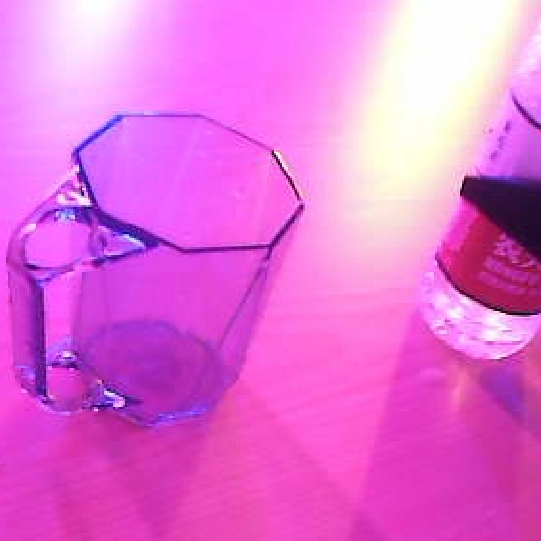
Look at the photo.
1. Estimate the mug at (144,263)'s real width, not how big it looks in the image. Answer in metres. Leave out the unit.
0.088
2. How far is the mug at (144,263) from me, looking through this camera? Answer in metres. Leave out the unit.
0.285
